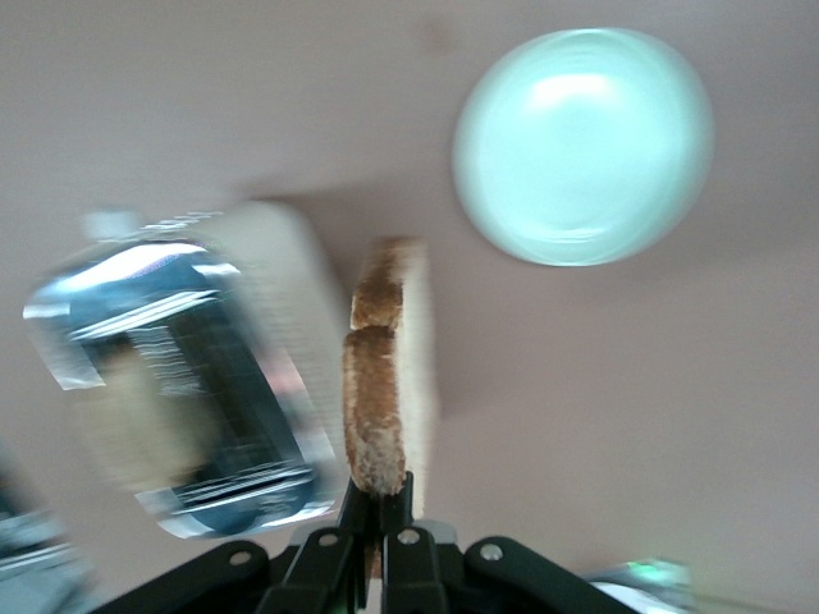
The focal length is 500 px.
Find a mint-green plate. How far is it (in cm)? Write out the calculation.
Location: (581, 156)
Opposite edges: (454, 147), (710, 147)
Size in pixels = 710 - 454 = 256 px
Physical size ≈ 23.0 cm
Distance from the camera = focal length × physical size / size in pixels = 500 × 23.0 / 256 = 44.9 cm
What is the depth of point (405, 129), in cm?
45.6
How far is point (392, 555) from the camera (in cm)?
11.0
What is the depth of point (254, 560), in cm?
10.8
